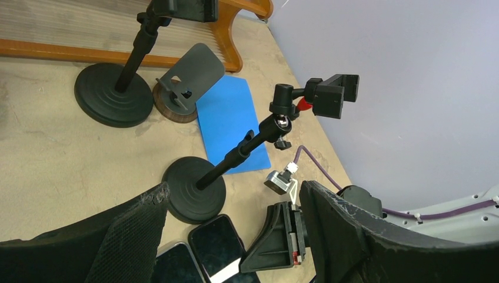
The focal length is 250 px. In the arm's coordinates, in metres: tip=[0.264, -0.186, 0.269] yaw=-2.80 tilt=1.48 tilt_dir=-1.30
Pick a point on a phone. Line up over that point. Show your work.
Phone: at (215, 243)
Where the gripper would land: (120, 259)
Error right in the image ≈ 0.128 m
Error up in the image ≈ 0.040 m
Image right, in the arm's axes = (cos(yaw), sin(yaw)) = (cos(-2.80), sin(-2.80)) = (-0.942, -0.335)
Image up, in the arm's axes = (-sin(yaw), cos(yaw)) = (0.335, -0.942)
Move = error right · image right + error up · image up = 0.128 · (-0.942, -0.335) + 0.040 · (0.335, -0.942) = (-0.107, -0.081) m
New position = tip + move = (0.264, -0.186) + (-0.107, -0.081) = (0.157, -0.267) m
Length of the move = √((-0.107)² + (-0.081)²) = 0.134 m
Lined up to begin with (within 0.02 m)? 0.134 ≥ 0.02, so no
